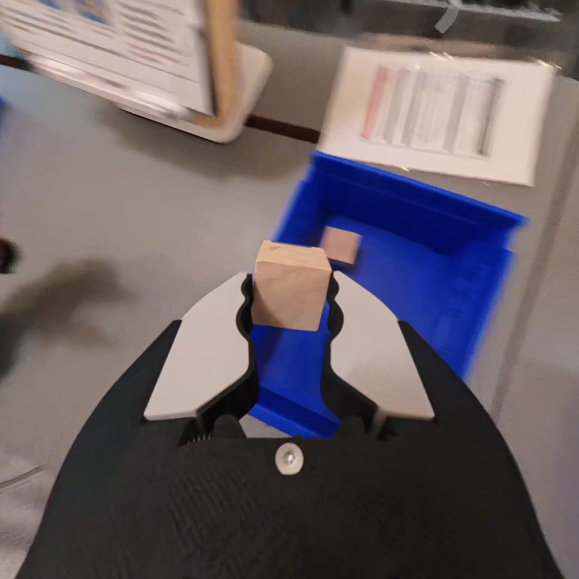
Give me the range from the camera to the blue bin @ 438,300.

It's about 11.6 inches away.

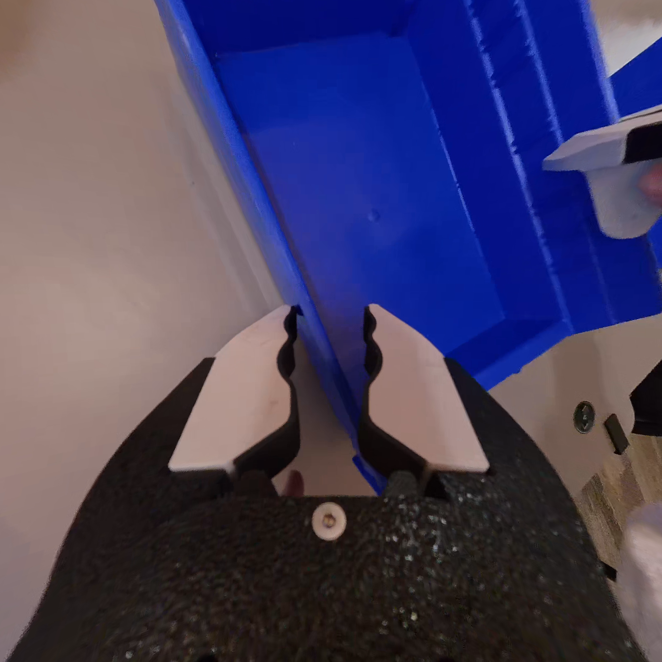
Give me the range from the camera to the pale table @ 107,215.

It's about 6.6 inches away.

